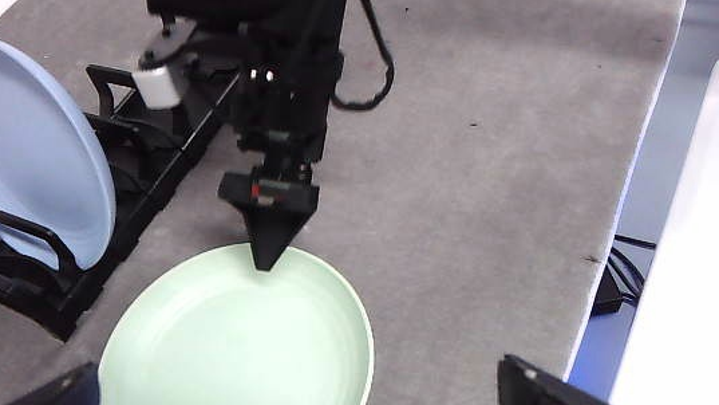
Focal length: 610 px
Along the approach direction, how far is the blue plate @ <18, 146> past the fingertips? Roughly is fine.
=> 38cm.
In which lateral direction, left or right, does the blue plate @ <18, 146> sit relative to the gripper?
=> Left.
